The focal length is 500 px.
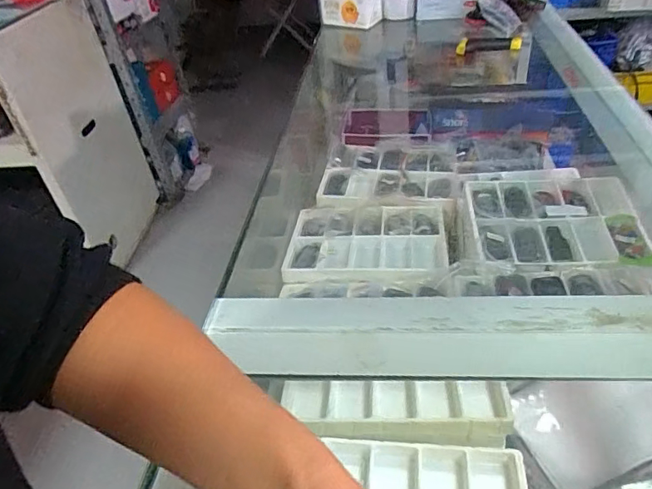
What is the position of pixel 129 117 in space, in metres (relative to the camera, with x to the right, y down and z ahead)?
(-0.751, -0.488, 1.984)

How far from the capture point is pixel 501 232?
0.686m

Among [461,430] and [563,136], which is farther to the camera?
[563,136]

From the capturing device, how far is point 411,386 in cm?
52.5

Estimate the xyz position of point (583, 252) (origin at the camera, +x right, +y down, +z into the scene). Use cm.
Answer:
(36.1, 1.1, 66.9)

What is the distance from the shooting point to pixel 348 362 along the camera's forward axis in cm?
41.8

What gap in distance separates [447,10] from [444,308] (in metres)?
0.881

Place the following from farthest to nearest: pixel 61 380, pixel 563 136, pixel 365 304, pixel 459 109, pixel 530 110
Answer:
pixel 563 136 → pixel 530 110 → pixel 459 109 → pixel 365 304 → pixel 61 380

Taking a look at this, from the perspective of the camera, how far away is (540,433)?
2.072 ft

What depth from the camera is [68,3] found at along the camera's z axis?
1.697 metres

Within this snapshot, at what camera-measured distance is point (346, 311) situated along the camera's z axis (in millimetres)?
467

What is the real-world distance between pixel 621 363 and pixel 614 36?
1.883m

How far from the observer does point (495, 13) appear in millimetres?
1025

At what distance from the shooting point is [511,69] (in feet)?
4.145

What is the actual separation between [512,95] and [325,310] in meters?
1.619

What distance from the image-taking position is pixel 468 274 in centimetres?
66.4

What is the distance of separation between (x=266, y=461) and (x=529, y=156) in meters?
0.985

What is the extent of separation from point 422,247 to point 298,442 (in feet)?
1.879

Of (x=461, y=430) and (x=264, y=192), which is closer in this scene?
(x=461, y=430)

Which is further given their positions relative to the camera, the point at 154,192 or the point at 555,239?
the point at 154,192

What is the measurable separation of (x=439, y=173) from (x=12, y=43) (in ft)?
4.429

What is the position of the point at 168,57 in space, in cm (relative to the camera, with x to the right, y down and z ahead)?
(-68.8, -82.2, 225.7)

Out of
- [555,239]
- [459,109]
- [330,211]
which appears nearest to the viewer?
[555,239]
